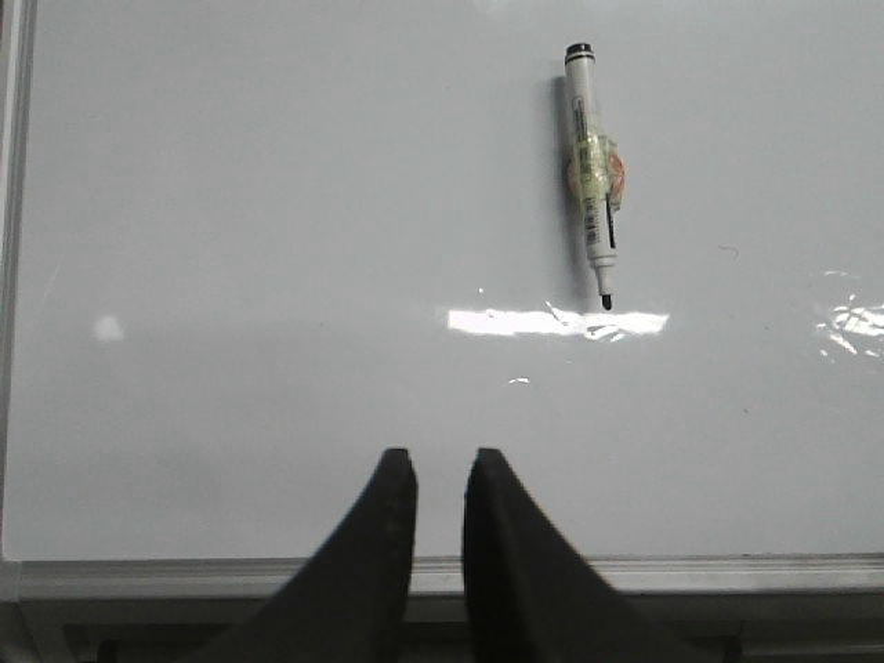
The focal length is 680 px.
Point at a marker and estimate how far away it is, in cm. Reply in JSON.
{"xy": [590, 144], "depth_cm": 33.9}
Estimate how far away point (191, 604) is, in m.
0.35
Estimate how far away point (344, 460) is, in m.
0.35
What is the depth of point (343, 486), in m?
0.35
